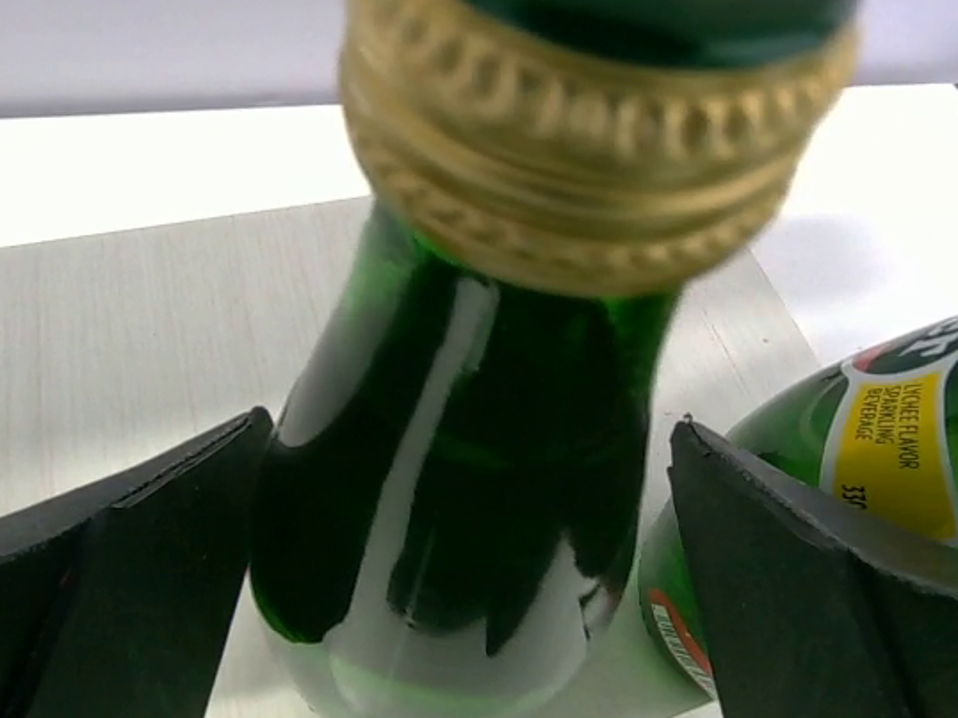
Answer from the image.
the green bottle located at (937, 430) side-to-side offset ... right by 71 mm
